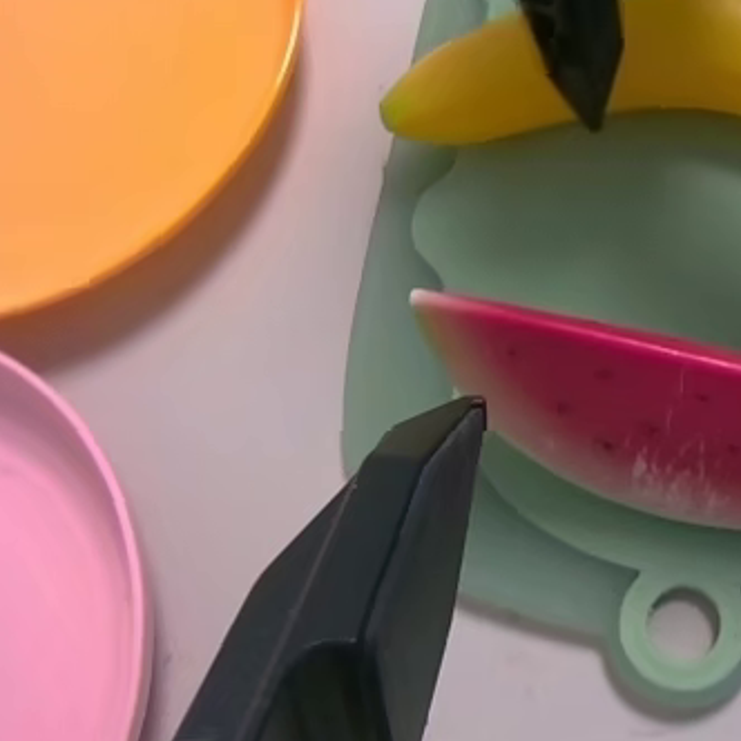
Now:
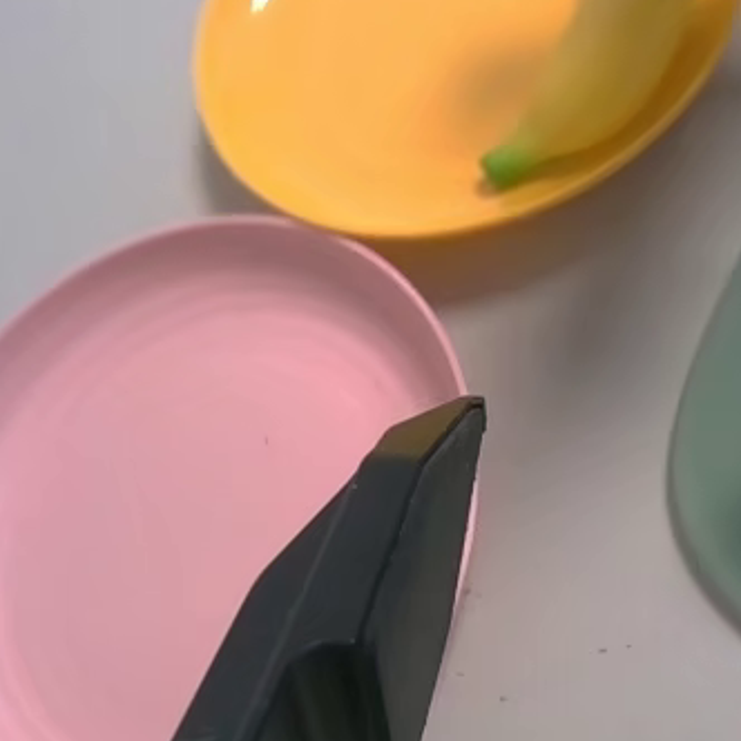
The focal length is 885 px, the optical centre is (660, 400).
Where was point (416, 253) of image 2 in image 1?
[17, 319]
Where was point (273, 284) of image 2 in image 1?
out of view
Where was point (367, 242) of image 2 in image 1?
out of view
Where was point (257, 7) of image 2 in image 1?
out of view
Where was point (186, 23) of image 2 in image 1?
out of view
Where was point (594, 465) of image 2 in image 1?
[270, 486]
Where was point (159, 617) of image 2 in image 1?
out of view
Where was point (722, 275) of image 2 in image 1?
[356, 264]
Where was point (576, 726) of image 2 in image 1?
out of view
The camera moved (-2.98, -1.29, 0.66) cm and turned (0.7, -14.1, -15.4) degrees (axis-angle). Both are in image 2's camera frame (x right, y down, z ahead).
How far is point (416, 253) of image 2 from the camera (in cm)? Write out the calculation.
In image 1: (17, 319)
Lens distortion: too large to triangulate
Depth ≈ 29.2 cm
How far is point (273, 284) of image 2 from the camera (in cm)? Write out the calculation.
In image 1: out of view, so can't triangulate
Depth ≈ 29.0 cm
